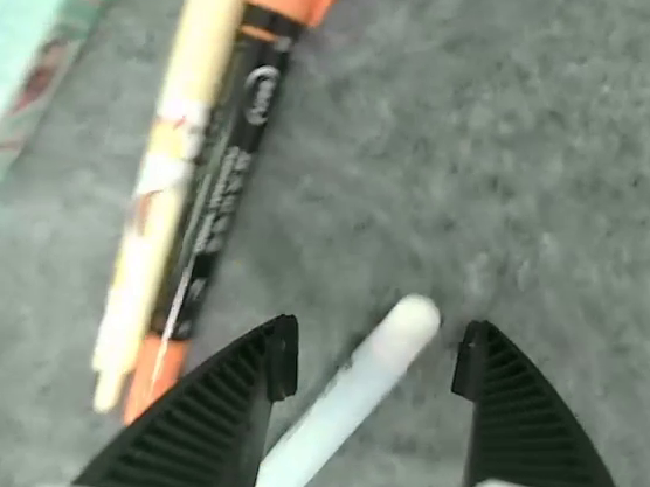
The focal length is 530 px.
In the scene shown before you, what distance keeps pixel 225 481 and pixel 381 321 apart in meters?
0.056

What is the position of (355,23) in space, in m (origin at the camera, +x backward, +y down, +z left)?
(-0.116, -0.048, -0.007)

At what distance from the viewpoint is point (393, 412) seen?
0.132 metres

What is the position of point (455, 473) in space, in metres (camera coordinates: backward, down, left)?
(-0.134, 0.059, -0.033)

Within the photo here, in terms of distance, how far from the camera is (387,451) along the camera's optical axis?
0.135 metres

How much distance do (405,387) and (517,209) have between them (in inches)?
2.01

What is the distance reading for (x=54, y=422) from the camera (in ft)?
0.467

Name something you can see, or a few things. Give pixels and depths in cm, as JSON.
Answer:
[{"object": "white pen", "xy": [344, 404], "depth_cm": 12.8}, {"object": "orange marker", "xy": [239, 143], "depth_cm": 12.0}, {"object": "yellow pen", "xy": [174, 162], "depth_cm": 12.1}]

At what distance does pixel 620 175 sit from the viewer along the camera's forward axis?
4.58 inches

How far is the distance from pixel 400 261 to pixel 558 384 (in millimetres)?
49

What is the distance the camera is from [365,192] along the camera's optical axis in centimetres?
12.3

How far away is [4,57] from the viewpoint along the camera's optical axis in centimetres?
11.3

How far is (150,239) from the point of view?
0.125 m

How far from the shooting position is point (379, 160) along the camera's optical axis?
4.77 inches

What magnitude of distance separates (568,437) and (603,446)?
5.3 centimetres
